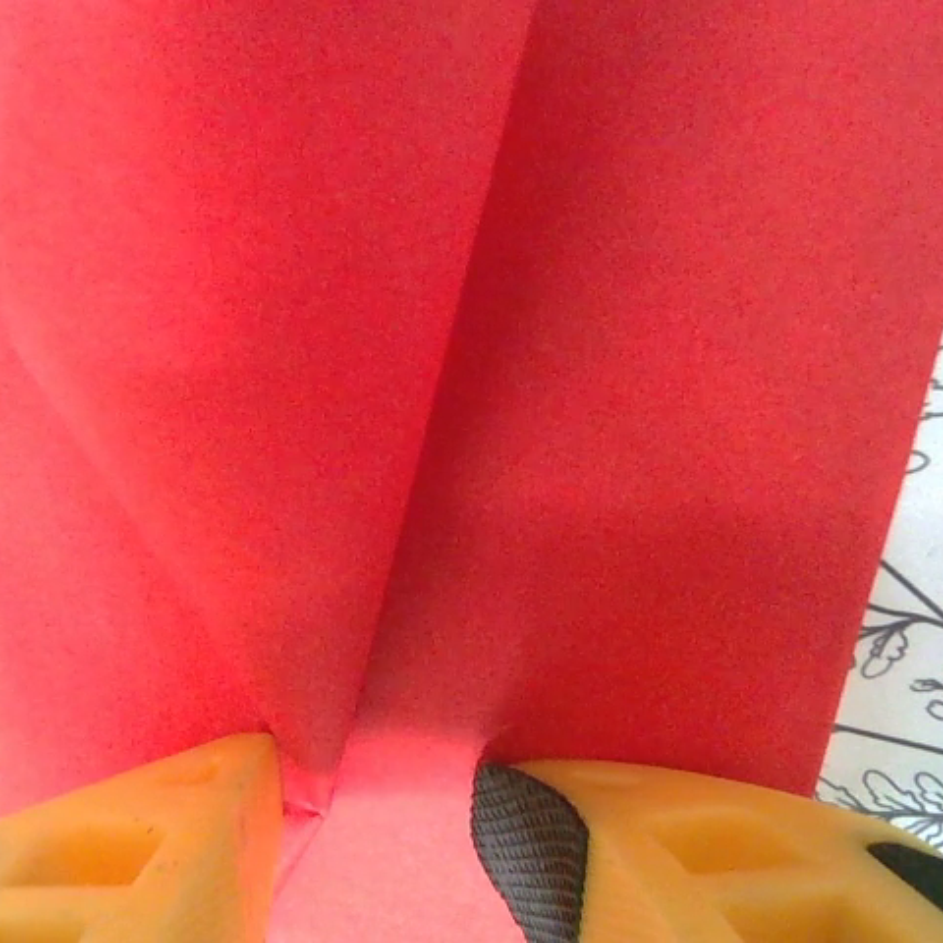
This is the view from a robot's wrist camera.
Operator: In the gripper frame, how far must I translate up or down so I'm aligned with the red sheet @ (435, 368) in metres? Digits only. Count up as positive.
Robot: 0.050
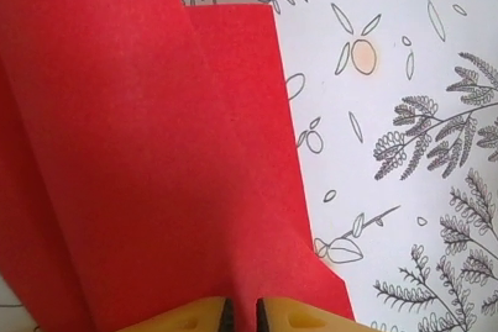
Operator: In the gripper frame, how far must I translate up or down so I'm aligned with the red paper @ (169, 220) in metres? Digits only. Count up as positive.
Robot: 0.022
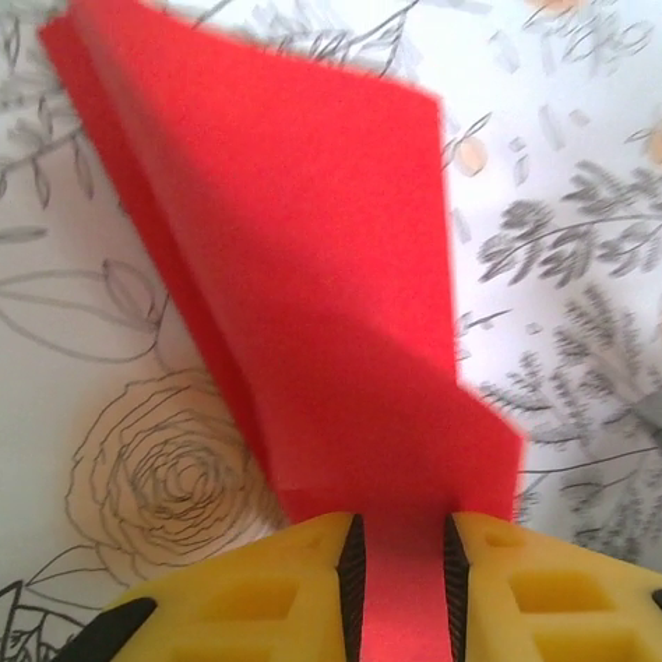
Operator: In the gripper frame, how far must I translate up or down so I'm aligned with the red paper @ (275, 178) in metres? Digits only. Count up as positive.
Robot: 0.058
